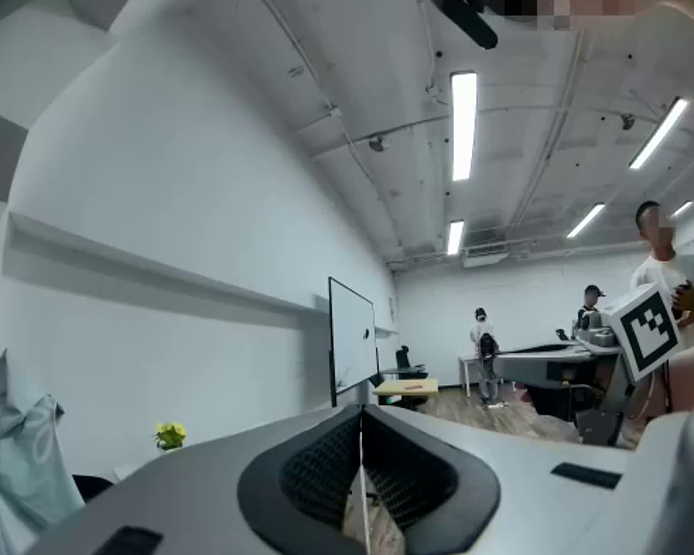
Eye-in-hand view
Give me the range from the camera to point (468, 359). approximately 163.3 inches
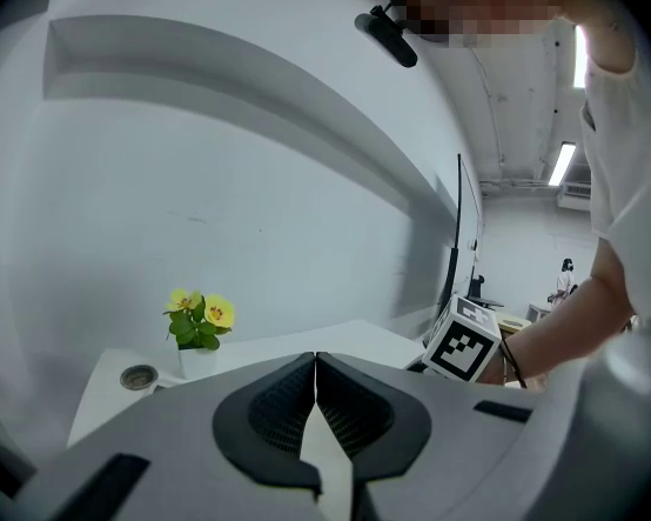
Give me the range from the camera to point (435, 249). approximately 62.3 inches
